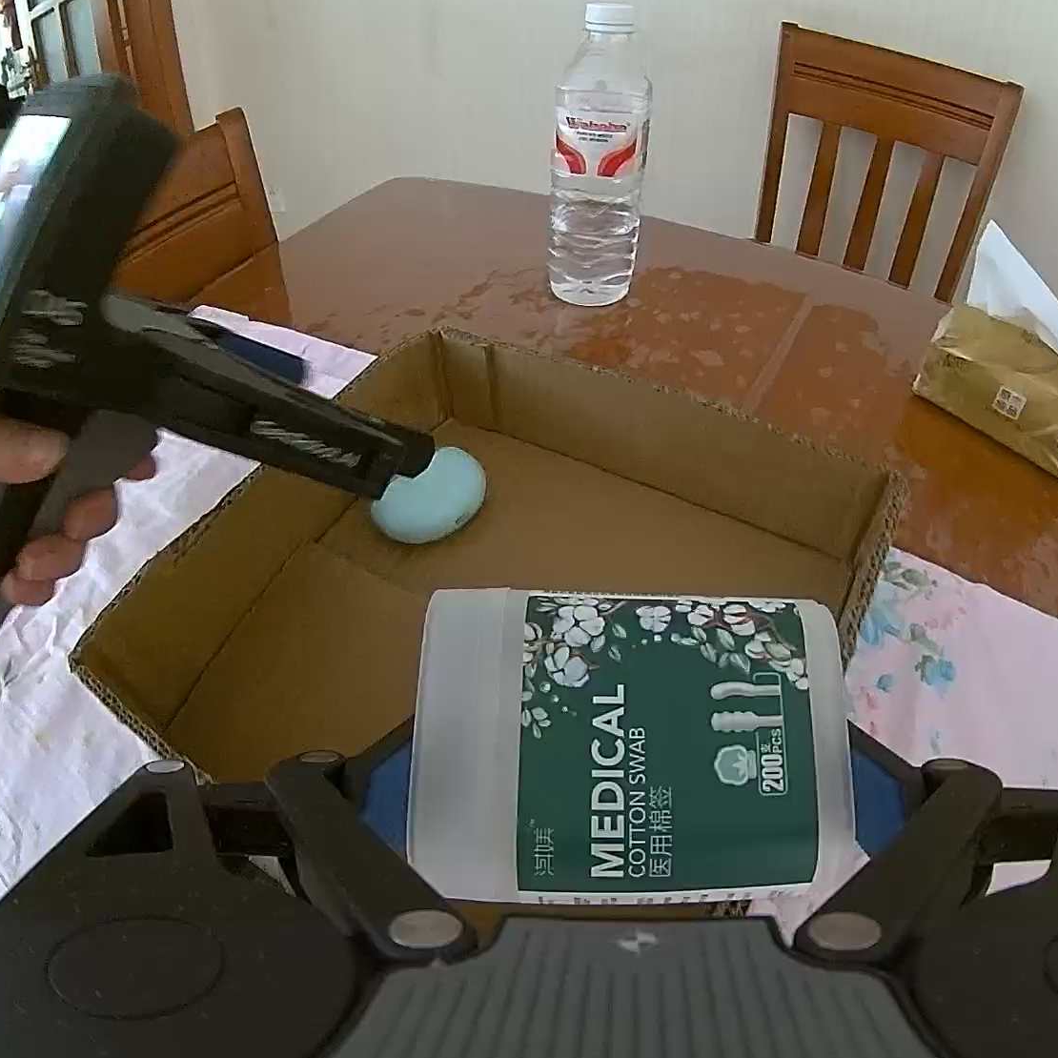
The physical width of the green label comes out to 0.049 metres.
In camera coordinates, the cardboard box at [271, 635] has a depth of 0.292 metres.
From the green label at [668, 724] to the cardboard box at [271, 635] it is 0.245 metres.
